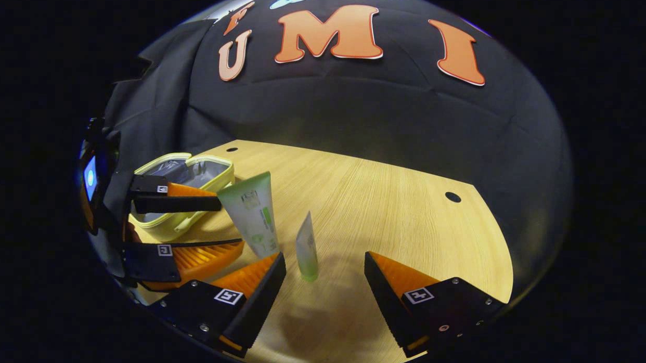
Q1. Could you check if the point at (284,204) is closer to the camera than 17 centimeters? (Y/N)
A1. N.

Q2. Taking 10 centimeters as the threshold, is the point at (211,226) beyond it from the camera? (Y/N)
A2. Y.

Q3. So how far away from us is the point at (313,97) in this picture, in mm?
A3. 468 millimeters.

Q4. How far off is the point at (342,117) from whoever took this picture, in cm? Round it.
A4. 48 centimeters.

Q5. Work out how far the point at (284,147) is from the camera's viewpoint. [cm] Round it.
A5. 62 centimeters.

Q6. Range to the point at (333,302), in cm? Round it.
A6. 16 centimeters.

